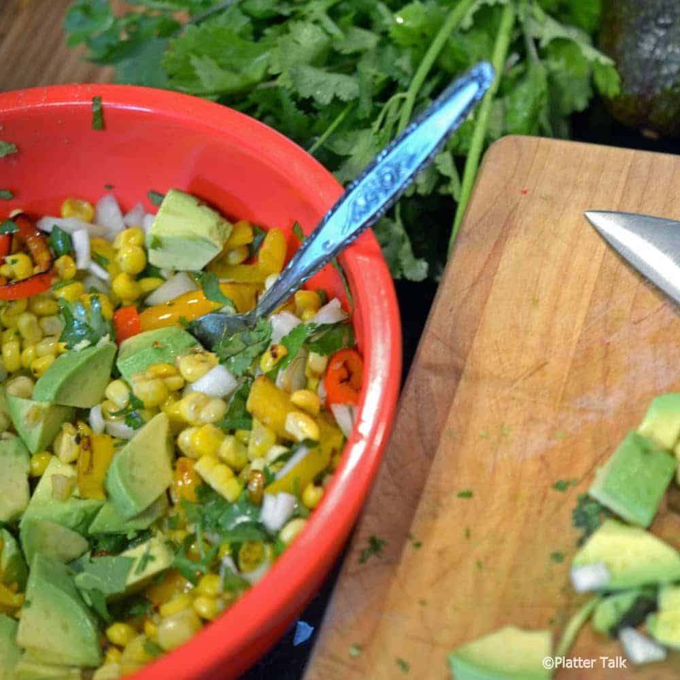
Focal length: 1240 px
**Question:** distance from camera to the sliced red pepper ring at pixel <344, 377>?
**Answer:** 16.3 in

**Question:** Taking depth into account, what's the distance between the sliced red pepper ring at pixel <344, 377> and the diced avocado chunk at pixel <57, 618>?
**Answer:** 4.7 in

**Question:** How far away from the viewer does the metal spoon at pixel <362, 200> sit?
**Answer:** 15.6 in

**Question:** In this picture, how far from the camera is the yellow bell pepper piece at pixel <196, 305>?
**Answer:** 17.4 in

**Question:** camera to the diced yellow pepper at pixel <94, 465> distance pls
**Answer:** 16.1 in

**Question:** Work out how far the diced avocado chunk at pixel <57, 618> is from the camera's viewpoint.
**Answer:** 15.2 in

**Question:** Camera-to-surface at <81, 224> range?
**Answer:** 18.5 in

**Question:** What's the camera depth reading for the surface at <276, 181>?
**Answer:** 17.2 in

